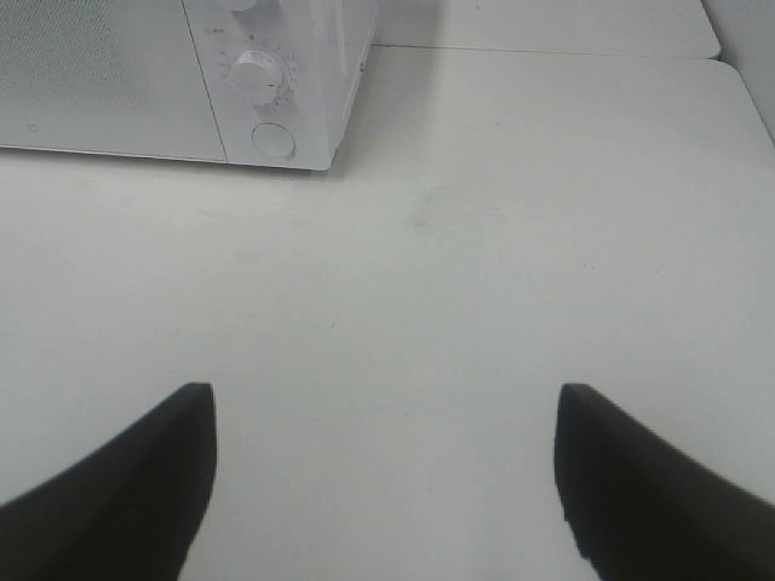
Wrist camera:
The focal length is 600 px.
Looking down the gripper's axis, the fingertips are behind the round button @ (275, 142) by 16 inches.
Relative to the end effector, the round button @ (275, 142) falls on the left.
